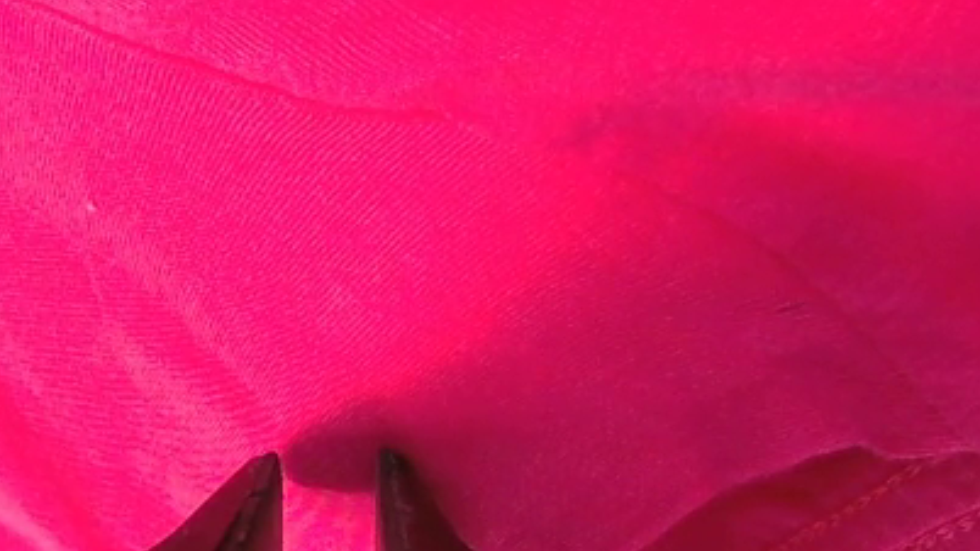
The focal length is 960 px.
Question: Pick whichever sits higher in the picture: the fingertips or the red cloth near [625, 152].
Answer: the red cloth near [625, 152]

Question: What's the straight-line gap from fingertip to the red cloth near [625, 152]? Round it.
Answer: around 7 centimeters

